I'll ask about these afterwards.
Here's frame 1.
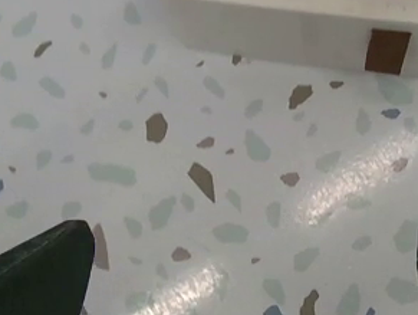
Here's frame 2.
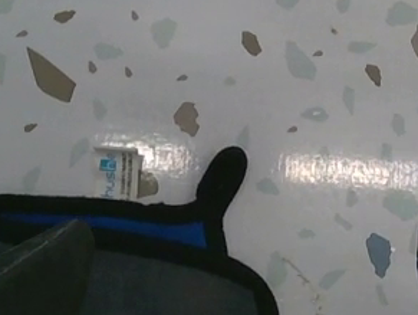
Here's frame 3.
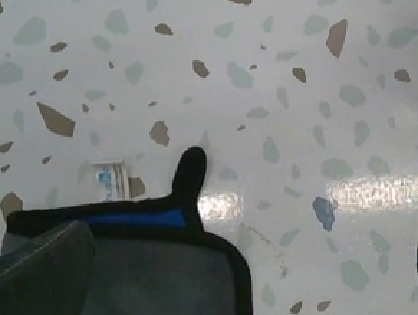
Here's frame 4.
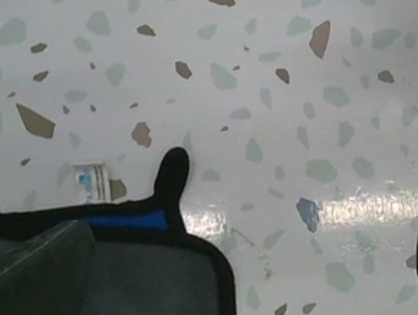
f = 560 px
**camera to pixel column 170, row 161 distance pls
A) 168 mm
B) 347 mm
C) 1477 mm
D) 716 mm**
B) 347 mm

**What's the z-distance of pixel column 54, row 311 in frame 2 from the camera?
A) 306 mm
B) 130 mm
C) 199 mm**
B) 130 mm

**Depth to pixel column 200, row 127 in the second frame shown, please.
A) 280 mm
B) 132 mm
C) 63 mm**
A) 280 mm

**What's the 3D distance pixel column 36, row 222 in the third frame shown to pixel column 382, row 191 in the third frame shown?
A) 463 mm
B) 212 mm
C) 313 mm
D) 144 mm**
B) 212 mm

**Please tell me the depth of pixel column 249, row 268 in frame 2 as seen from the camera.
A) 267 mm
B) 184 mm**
A) 267 mm

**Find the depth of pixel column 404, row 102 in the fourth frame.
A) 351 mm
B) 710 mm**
A) 351 mm

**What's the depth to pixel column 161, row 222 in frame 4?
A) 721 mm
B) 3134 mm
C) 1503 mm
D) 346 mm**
D) 346 mm

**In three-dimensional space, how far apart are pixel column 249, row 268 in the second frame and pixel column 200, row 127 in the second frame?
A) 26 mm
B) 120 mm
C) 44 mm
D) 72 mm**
D) 72 mm

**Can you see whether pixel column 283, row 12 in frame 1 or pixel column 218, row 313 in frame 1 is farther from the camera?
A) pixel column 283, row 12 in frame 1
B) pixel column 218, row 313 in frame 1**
B) pixel column 218, row 313 in frame 1

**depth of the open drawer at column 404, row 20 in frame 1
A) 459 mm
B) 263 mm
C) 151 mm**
B) 263 mm

